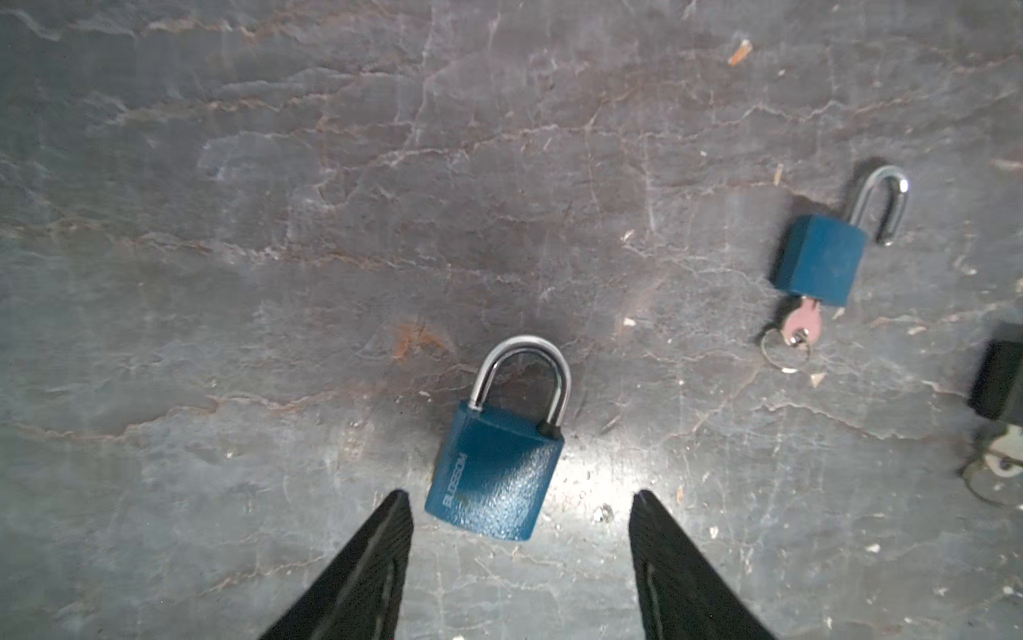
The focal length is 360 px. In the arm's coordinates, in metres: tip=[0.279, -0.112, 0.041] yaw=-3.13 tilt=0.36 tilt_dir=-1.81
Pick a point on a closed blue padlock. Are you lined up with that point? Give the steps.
Closed blue padlock: pixel (493, 476)
Where the gripper would land: (508, 470)
Gap right in the image ≈ -0.005 m
Gap up in the image ≈ -0.001 m
Image right, in the arm's axes = (cos(yaw), sin(yaw)) = (cos(-3.13), sin(-3.13)) = (-1.000, -0.012)
Image up, in the arm's axes = (-sin(yaw), cos(yaw)) = (0.012, -1.000)
Move = gap right × image right + gap up × image up = -0.005 × (-1.000, -0.012) + (-0.001) × (0.012, -1.000) = (0.005, 0.001) m
New position = tip + move = (0.279, -0.112) + (0.005, 0.001) = (0.284, -0.111) m
Length of the move = √(0.005² + 0.001²) = 0.005 m
Lined up (within 0.02 m)? 0.005 < 0.02, so yes
